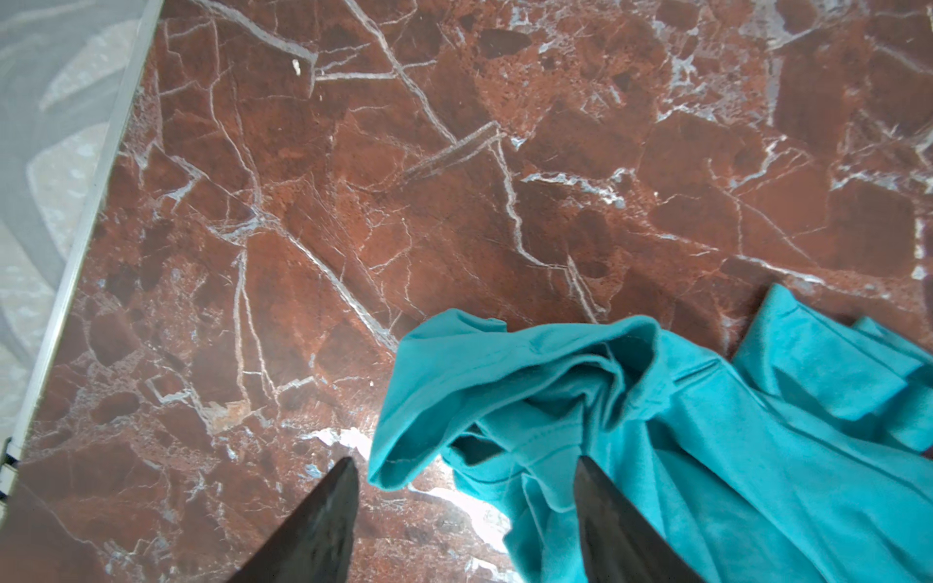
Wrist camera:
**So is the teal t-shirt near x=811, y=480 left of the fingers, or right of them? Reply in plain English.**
Measured against the claw, the teal t-shirt near x=811, y=480 lies right.

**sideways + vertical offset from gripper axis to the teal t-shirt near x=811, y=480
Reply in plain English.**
In the gripper frame, pointing the fingers straight at the teal t-shirt near x=811, y=480 calls for a shift of 6.0 inches to the right and 1.8 inches down.

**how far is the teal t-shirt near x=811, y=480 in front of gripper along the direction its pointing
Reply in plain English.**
The fingertips would draw level with the teal t-shirt near x=811, y=480 after a forward move of 1.1 inches.

